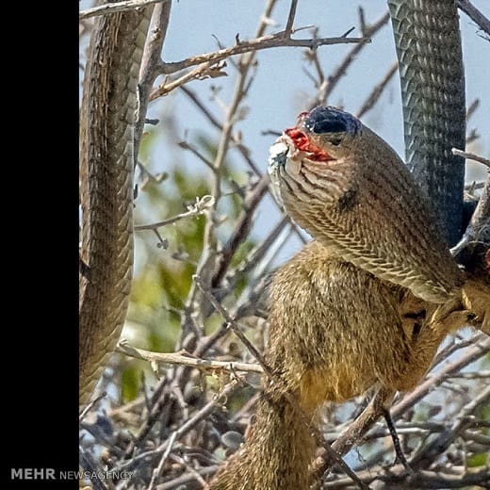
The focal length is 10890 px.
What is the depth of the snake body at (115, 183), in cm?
467.1
